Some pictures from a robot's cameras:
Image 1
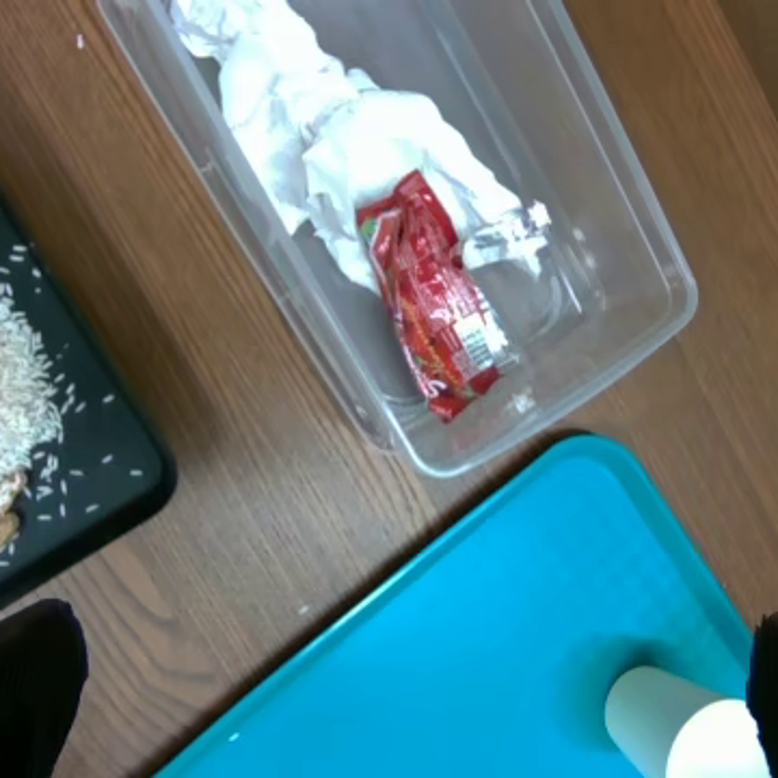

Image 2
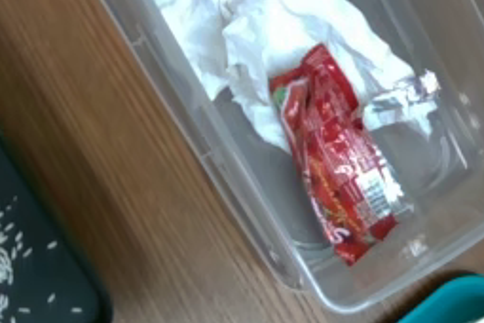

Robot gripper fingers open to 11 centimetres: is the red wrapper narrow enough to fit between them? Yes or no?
yes
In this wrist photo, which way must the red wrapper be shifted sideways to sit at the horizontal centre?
left
